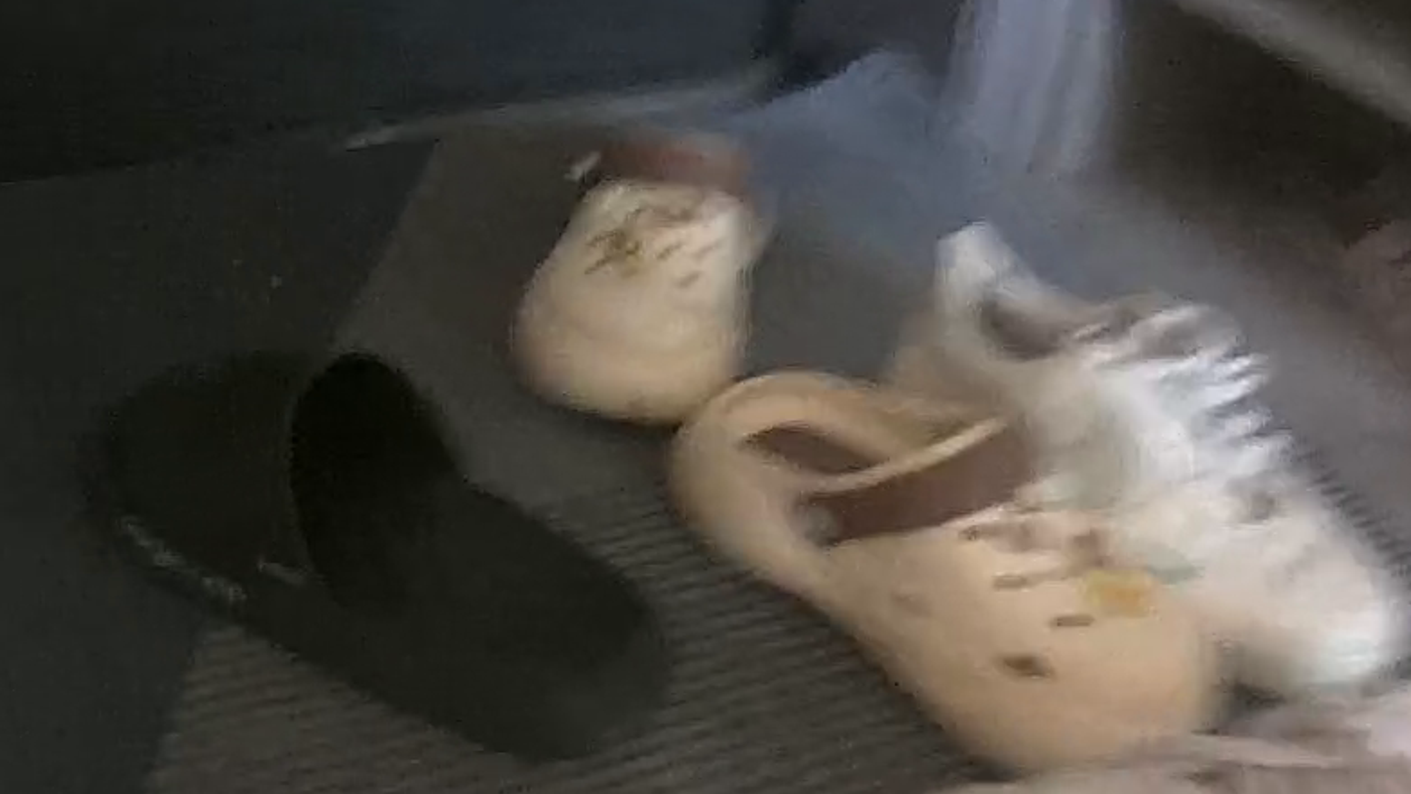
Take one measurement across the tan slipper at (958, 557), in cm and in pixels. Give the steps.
True size ≈ 9.7 cm
Opposite edges: (876, 662), (1035, 461)
Size in pixels = sqrt((1035 - 876)^2 + (662 - 461)^2) = 256 px
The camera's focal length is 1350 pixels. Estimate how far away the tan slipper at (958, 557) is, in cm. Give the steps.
Distance = focal length * true size / size in pixels = 1350 * 9.7 / 256 = 51.2 cm
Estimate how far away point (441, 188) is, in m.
0.792
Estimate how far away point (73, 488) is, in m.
0.551
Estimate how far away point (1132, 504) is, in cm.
53.0
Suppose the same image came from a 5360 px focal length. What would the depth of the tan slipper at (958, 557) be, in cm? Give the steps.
Distance = focal length * true size / size in pixels = 5360 * 9.7 / 256 = 203.1 cm
